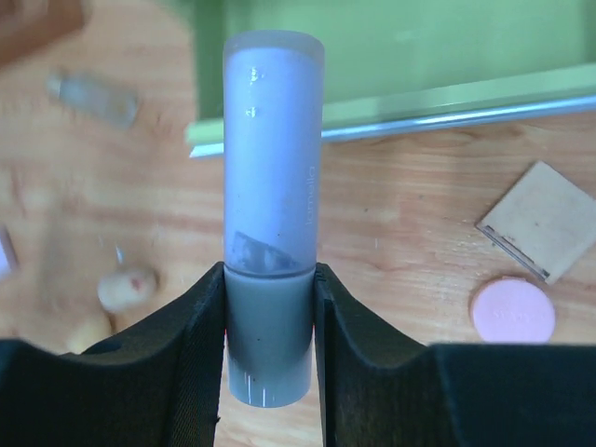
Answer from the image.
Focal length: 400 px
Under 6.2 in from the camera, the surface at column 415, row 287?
no
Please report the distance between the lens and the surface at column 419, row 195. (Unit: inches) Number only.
13.1
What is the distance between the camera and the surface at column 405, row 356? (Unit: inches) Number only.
2.7
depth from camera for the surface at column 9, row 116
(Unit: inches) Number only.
18.3
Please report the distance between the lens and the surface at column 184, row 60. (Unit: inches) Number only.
15.7
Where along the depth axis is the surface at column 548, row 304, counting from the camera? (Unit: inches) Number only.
11.4
